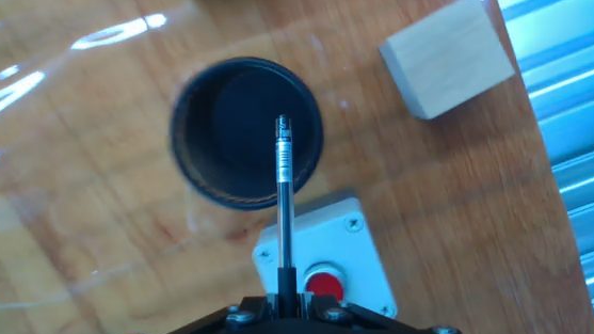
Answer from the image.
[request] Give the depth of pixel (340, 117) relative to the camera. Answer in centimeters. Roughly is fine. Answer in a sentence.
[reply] The distance between the lens and pixel (340, 117) is 37 centimeters.
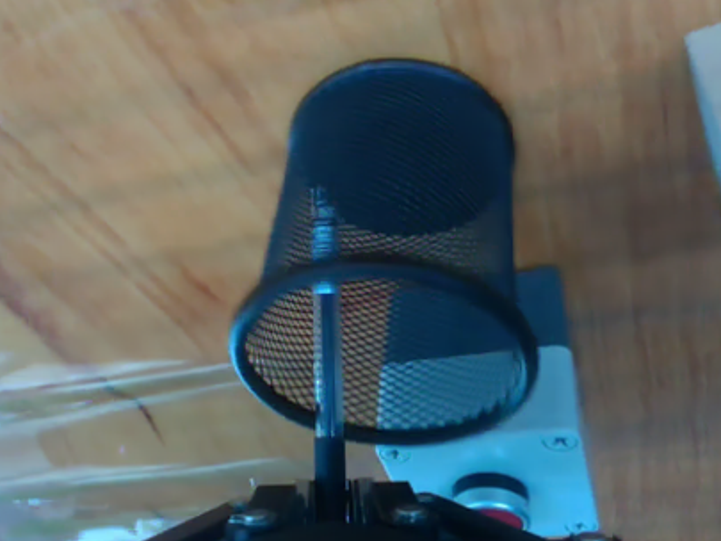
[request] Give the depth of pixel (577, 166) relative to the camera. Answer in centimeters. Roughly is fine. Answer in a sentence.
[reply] The distance between the lens and pixel (577, 166) is 30 centimeters.
